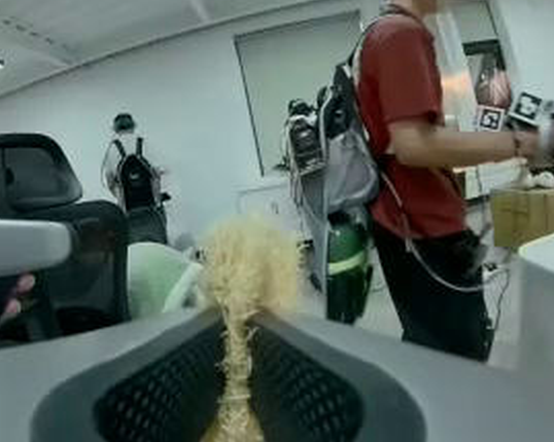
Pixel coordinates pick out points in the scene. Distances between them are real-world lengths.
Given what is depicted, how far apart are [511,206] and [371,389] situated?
2.476 m

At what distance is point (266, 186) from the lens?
2.966 m

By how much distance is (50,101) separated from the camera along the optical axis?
3267 mm

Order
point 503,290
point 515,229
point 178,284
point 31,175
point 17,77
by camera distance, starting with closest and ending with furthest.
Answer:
point 31,175
point 178,284
point 503,290
point 515,229
point 17,77

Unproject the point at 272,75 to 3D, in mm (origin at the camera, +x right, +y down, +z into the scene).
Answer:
(-27, -1683, 3323)

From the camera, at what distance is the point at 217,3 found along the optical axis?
2.858m

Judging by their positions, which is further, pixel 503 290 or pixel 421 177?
pixel 503 290

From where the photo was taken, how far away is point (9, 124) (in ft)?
10.875

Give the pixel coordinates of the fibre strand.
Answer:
(241, 348)

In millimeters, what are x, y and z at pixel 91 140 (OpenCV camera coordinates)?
(-2318, -937, 3379)

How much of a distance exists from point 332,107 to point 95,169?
3613 mm

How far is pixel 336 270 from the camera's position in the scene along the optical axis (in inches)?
35.52

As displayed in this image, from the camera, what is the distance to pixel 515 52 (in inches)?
116.70

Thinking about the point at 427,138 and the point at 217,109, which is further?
the point at 217,109

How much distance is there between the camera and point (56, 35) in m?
2.570

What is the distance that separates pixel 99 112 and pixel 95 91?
0.926 ft

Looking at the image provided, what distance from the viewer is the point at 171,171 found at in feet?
11.335

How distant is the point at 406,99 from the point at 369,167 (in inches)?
7.65
